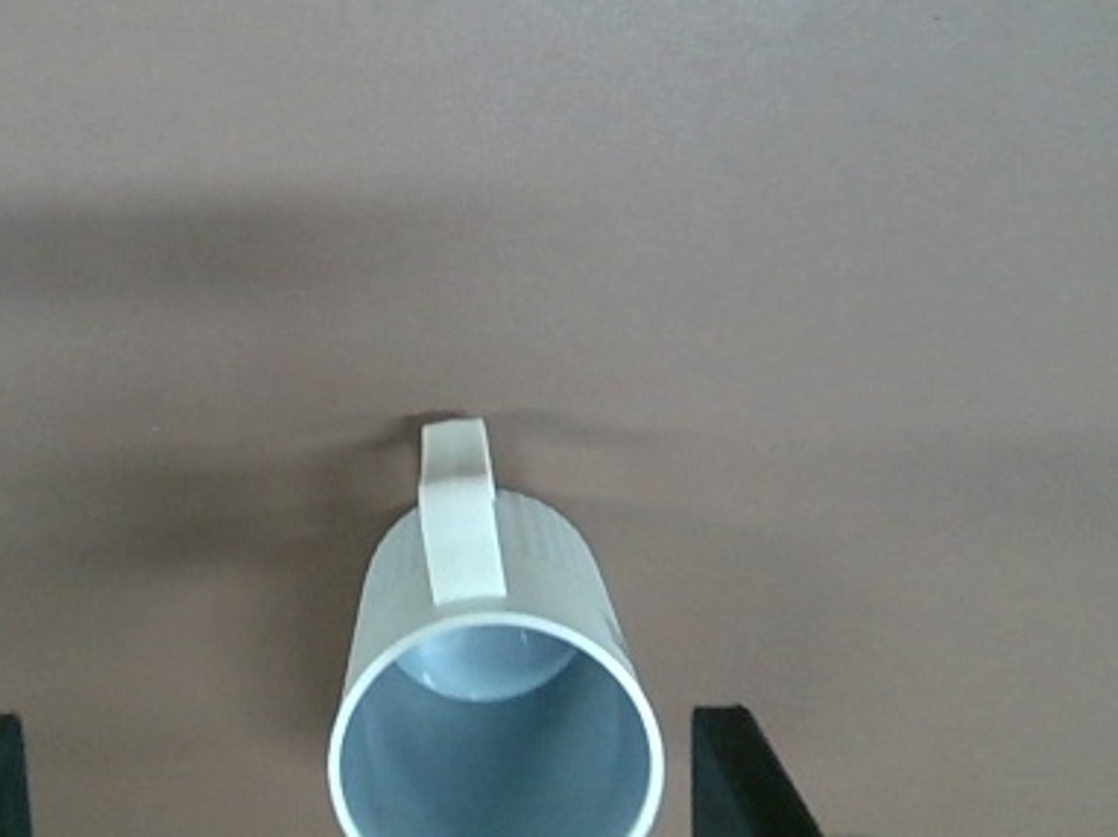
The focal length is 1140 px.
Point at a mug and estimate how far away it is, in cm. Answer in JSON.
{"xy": [493, 736], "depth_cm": 35.1}
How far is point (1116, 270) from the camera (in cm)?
33.7
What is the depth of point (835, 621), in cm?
36.2
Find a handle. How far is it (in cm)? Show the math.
Location: (460, 501)
Endpoints: (420, 515), (496, 507)
Size in the image = √((496 − 420)² + (515 − 507)²) = 76 px
Real size ≈ 1.9 cm
Depth = focal length × real size / size in the image = 1140 × 1.9 / 76 = 28.5 cm
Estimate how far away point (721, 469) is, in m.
0.352
